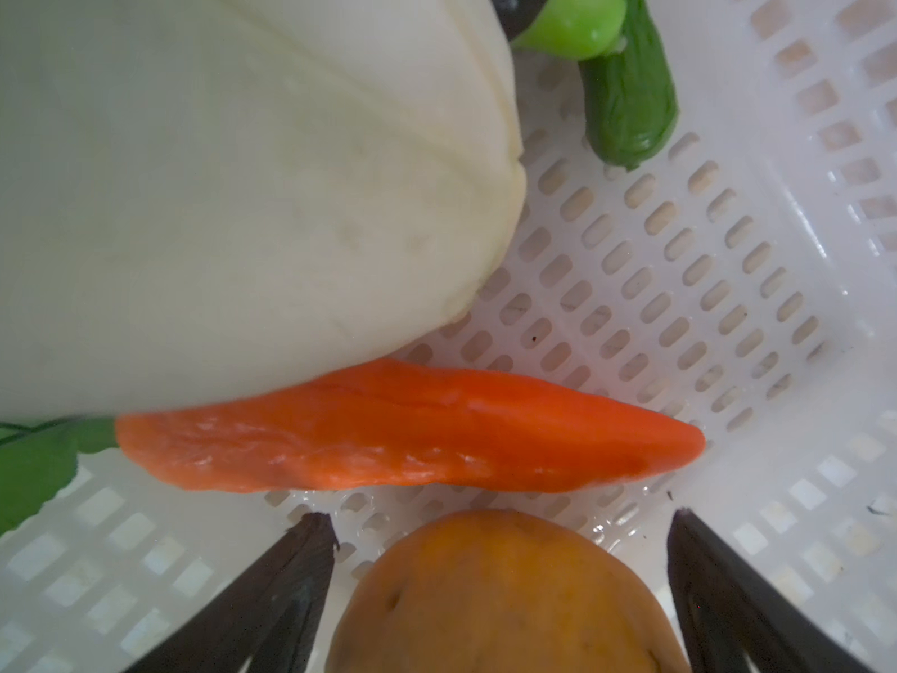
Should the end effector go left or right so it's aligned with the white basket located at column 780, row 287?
Hmm, right.

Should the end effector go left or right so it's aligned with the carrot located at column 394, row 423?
Hmm, left.

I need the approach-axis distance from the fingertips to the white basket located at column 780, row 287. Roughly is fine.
About 5 centimeters, forward only.

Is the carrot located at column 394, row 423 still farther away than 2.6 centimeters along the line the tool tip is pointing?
nope

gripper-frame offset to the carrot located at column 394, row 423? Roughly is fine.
Shift 2 centimeters to the left, 2 centimeters up and 1 centimeter forward.

